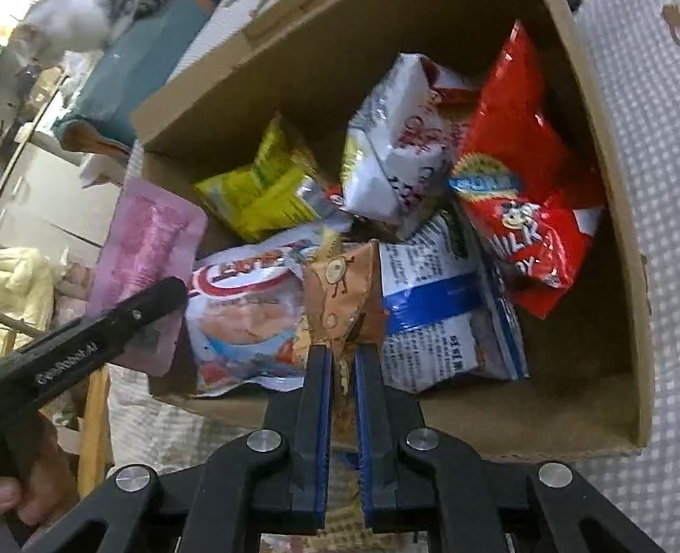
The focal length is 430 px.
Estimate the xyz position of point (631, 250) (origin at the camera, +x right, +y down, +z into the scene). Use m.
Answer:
(0.076, -0.006, 0.093)

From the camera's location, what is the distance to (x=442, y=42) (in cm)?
18.7

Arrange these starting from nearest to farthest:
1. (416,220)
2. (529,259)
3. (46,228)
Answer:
(529,259) < (416,220) < (46,228)

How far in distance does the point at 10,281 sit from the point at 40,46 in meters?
1.83

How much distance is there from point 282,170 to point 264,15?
21.2cm

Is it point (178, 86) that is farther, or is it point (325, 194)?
point (178, 86)

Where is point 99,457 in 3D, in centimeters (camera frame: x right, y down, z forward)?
(-85.8, 66.1, 125.6)

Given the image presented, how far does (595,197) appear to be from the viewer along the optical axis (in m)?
0.12

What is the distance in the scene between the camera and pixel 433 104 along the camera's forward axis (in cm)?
15.5

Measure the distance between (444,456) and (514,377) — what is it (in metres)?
0.13

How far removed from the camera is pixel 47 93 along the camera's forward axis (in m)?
2.17

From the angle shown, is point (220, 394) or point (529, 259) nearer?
point (529, 259)

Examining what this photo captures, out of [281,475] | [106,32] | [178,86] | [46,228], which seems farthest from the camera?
[46,228]

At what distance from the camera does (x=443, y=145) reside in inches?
6.61

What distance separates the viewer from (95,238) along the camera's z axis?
7.704ft

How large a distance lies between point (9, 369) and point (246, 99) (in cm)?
19.1

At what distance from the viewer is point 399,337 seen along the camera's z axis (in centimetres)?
18.9

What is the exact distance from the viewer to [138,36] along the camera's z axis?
55.7 cm

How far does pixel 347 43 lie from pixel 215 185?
0.13 meters

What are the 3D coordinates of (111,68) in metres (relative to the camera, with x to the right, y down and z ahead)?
(-0.340, -0.301, 0.508)

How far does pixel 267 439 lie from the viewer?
3.27 inches

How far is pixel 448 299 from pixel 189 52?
1.988 feet

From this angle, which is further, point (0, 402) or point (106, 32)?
point (106, 32)
